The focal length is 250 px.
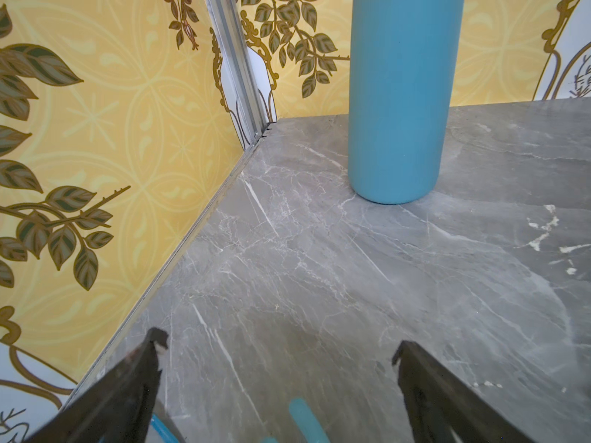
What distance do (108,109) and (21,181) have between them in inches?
4.35

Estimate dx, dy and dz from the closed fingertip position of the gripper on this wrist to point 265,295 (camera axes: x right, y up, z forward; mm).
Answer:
(-22, -19, 144)

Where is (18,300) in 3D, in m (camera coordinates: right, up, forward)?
(-0.252, -0.067, 0.205)

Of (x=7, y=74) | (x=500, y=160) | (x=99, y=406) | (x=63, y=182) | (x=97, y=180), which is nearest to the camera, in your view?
(x=99, y=406)

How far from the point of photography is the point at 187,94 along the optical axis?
36.6 cm

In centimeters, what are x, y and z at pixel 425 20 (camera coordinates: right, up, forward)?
(9.2, 13.4, 18.2)

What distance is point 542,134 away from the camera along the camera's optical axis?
0.327 meters

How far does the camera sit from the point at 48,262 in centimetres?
22.3

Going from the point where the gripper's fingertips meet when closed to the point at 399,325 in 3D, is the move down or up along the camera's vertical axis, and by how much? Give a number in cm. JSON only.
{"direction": "down", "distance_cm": 2.8}

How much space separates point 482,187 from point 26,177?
1.483 feet

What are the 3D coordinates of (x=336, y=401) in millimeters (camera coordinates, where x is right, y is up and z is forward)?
(27, -116, 177)

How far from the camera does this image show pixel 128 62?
27.8 centimetres

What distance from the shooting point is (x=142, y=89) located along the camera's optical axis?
11.68 inches

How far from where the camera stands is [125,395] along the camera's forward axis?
0.238 ft

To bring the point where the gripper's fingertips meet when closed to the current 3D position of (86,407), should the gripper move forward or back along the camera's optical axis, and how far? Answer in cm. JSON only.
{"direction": "back", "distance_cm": 3.6}

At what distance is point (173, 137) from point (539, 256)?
427mm

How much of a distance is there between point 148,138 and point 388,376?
35.7 centimetres

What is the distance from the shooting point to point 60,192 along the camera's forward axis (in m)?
0.227

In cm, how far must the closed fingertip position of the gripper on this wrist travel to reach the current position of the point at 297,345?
11.9

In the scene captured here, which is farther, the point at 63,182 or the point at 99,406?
the point at 63,182

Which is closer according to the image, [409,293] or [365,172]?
[409,293]

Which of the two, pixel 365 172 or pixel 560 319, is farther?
pixel 365 172

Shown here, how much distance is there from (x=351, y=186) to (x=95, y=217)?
0.299 metres

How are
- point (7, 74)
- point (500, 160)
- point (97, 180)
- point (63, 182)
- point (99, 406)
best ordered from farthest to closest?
point (500, 160) > point (97, 180) > point (63, 182) > point (7, 74) > point (99, 406)

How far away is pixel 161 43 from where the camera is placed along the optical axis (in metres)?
0.315

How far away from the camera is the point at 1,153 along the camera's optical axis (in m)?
0.185

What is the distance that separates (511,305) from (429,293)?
53mm
